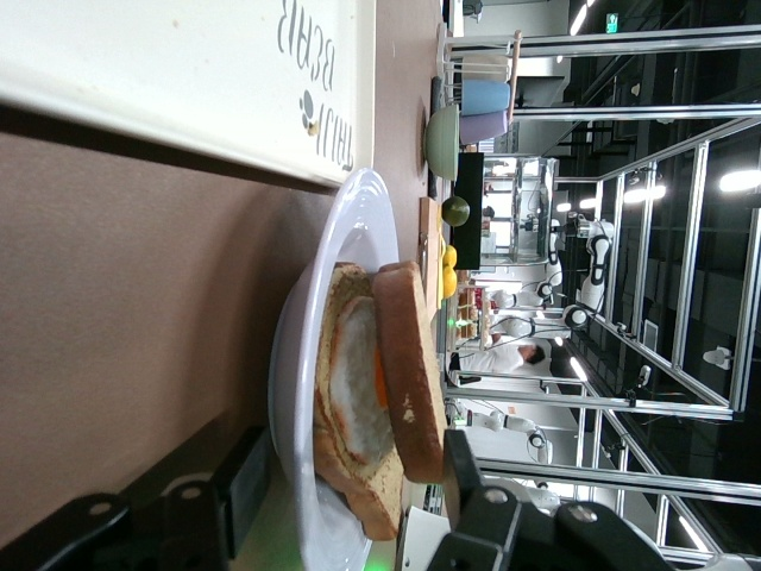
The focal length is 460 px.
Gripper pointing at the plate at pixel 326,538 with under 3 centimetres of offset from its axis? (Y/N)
N

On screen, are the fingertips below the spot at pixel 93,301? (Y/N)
Y

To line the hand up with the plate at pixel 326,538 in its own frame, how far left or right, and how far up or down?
1.5 centimetres to the left and 4.8 centimetres down

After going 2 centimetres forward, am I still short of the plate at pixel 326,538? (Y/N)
Y

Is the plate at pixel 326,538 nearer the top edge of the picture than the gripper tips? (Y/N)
N

